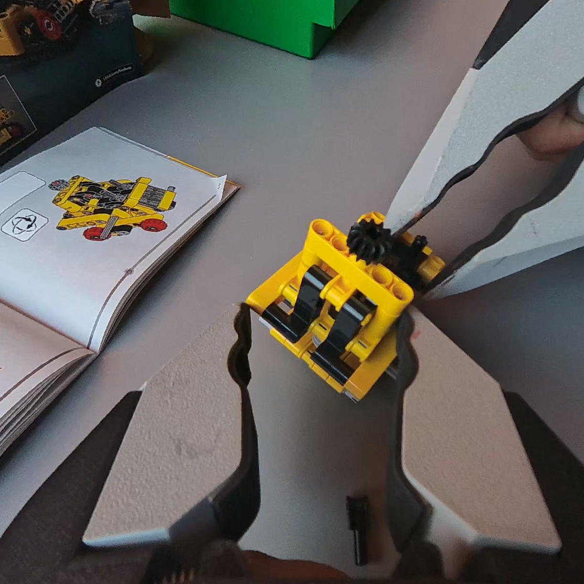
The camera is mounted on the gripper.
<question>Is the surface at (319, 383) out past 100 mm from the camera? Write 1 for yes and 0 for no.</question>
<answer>1</answer>
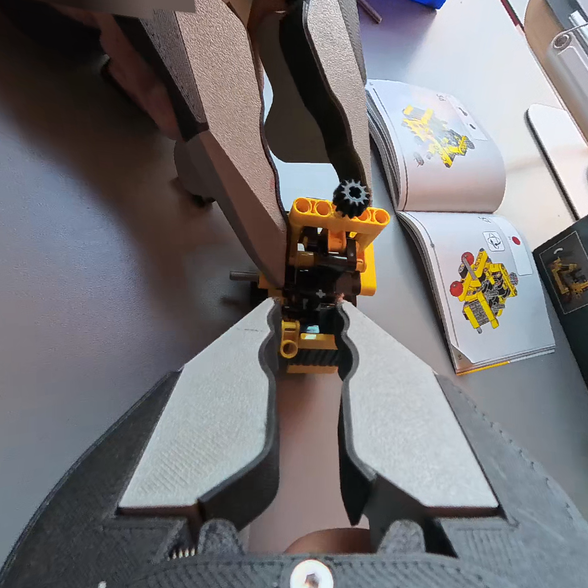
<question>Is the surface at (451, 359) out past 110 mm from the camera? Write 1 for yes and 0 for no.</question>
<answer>1</answer>
